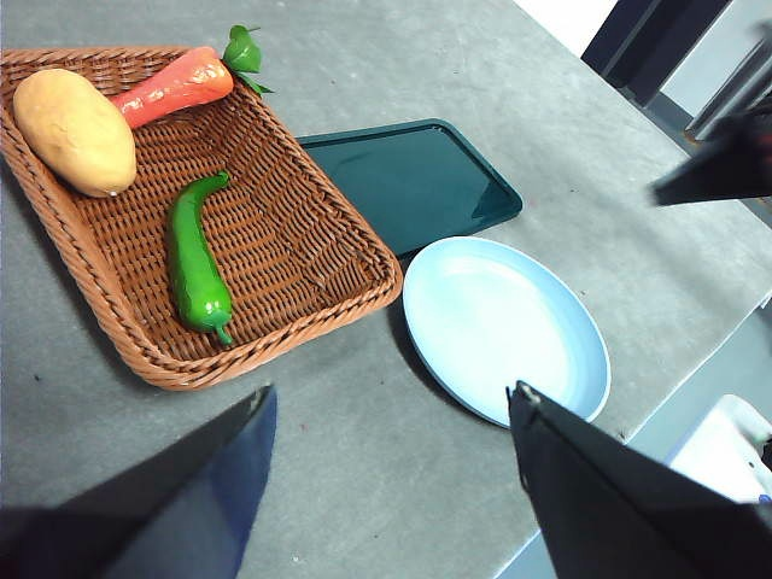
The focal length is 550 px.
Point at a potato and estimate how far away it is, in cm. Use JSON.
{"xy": [68, 121], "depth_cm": 35.0}
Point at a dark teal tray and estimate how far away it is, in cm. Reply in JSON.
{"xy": [414, 177], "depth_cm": 58.2}
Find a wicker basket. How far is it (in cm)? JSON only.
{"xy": [306, 268], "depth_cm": 43.0}
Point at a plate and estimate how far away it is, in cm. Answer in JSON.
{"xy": [495, 320], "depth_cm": 50.0}
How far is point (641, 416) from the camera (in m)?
0.499
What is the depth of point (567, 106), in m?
0.869
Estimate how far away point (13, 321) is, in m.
0.332
